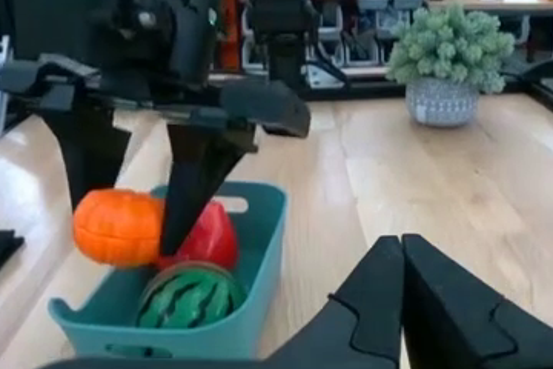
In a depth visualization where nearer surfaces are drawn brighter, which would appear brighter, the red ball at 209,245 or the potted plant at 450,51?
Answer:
The red ball.
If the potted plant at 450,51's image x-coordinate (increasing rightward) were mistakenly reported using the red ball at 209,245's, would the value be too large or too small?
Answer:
Too small.
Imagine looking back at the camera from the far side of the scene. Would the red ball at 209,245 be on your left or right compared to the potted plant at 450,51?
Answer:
Right.
